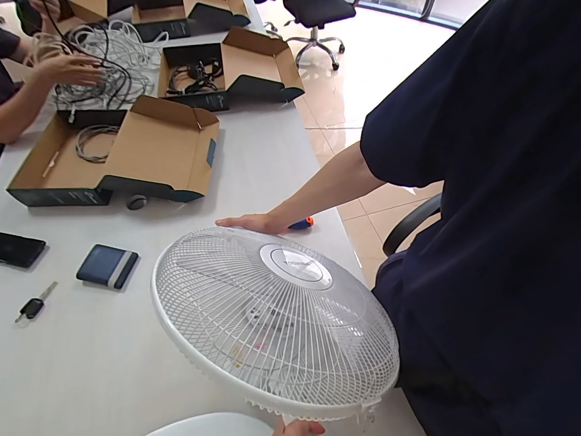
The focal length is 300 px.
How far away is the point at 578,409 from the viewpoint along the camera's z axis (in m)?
0.205

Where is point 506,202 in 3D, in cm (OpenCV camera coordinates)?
(19.2, -1.4, 26.4)

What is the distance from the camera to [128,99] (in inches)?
40.98

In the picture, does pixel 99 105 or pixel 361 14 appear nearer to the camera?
pixel 99 105

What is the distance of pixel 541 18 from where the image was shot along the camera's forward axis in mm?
209

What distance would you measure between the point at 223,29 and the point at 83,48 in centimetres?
52.9

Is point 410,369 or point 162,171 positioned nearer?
point 410,369

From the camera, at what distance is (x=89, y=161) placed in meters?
0.901

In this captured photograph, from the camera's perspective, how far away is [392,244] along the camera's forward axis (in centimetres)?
96.0

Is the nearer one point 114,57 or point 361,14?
point 114,57

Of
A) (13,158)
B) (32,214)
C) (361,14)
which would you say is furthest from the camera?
(361,14)

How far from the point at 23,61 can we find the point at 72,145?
389 millimetres

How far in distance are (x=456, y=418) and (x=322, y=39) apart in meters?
2.426

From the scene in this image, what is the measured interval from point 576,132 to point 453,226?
164 mm

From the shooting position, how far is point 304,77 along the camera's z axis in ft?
7.949

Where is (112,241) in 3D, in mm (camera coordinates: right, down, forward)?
(-451, 60, 758)

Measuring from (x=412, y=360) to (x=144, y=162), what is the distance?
0.885 meters

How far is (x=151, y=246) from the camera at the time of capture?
769mm

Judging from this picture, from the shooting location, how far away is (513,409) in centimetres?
26.2

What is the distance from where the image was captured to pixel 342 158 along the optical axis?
48.0cm

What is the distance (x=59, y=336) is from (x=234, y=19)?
1.227 metres

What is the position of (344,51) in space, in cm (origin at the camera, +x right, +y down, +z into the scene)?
(42.4, -129.5, 232.6)

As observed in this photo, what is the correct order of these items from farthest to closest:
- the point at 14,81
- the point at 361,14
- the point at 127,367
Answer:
the point at 361,14, the point at 14,81, the point at 127,367
